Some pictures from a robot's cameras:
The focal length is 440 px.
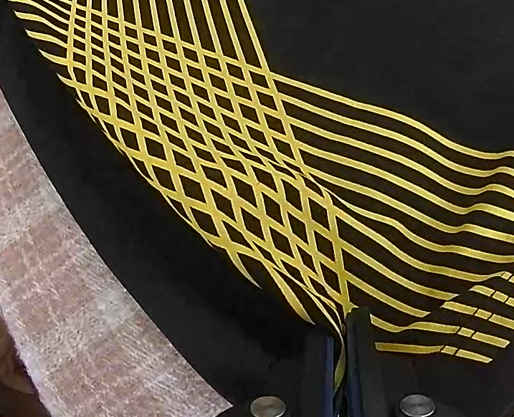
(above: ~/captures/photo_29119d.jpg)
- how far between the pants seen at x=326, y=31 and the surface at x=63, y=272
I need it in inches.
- 5.0 in
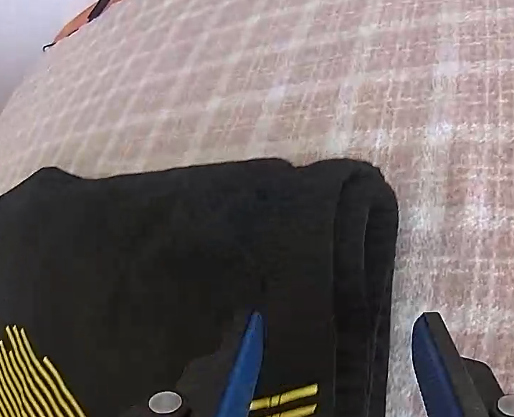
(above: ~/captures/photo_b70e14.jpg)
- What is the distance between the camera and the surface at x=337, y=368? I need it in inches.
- 5.2 in
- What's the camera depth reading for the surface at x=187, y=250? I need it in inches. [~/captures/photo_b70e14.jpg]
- 7.4 in
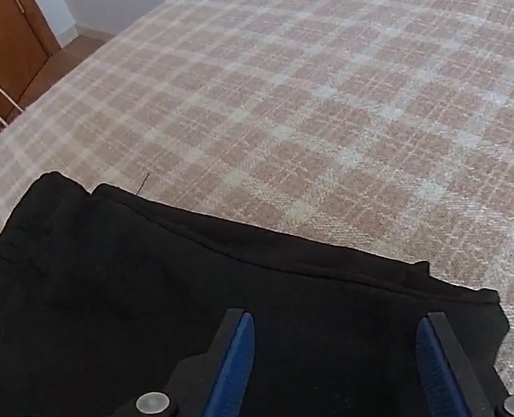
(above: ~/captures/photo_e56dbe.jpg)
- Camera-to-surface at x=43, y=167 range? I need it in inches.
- 12.8 in
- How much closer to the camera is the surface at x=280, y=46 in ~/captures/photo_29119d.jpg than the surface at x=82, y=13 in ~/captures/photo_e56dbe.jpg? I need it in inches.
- 48.2 in
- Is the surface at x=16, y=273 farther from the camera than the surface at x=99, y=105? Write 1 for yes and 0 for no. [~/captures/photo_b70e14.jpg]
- 0
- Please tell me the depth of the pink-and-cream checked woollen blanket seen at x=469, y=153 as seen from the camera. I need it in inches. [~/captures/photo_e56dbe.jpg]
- 7.9 in
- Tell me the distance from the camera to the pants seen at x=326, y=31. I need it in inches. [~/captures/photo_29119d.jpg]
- 6.0 in
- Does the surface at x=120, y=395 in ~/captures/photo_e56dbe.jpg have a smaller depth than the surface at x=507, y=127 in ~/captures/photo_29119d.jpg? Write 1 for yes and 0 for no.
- 0
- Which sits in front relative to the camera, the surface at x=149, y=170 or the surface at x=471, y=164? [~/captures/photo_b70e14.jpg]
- the surface at x=471, y=164
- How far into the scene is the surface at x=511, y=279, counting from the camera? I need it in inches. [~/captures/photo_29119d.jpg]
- 4.6 in
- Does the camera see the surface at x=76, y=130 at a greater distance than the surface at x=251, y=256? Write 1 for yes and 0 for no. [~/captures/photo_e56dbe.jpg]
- 1
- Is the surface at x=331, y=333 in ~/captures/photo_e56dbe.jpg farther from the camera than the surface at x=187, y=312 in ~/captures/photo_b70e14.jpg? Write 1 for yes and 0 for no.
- 0
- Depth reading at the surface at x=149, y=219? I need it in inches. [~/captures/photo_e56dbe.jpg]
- 8.0 in
